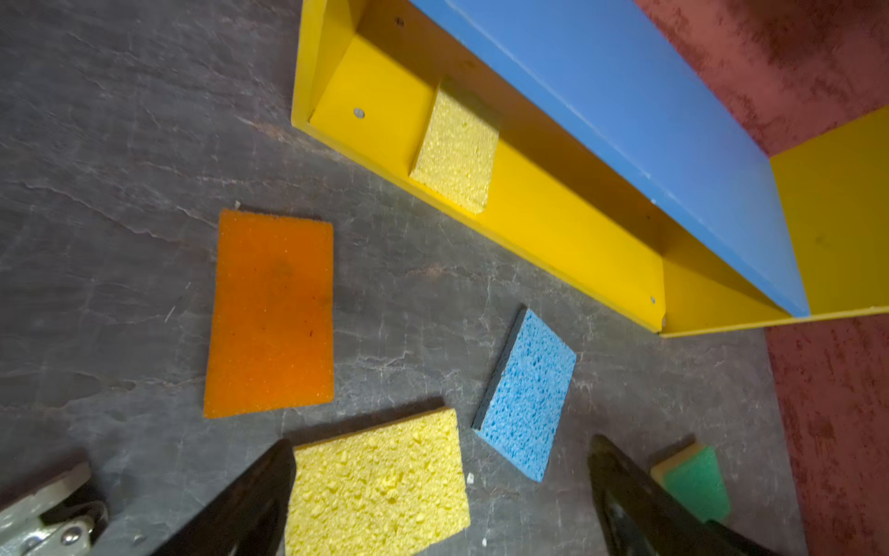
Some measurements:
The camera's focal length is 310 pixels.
Question: What is the depth value of the yellow sponge near <378, 499>?
Answer: The distance from the camera to the yellow sponge near <378, 499> is 0.202 meters.

Question: Quick one: the blue sponge near <520, 412> or the orange sponge near <270, 367>, which is farther out from the camera?
Answer: Seen from the camera, of the orange sponge near <270, 367> and the blue sponge near <520, 412> the further one is the blue sponge.

Question: In three-dimensional space, how far apart are the yellow sponge near <378, 499> and the blue sponge near <520, 412>?
Answer: The real-world distance between the yellow sponge near <378, 499> and the blue sponge near <520, 412> is approximately 0.135 meters.

Question: Along its longest axis, how long is the blue sponge near <520, 412>?
Answer: Tip to tip, the blue sponge near <520, 412> measures about 0.120 meters.

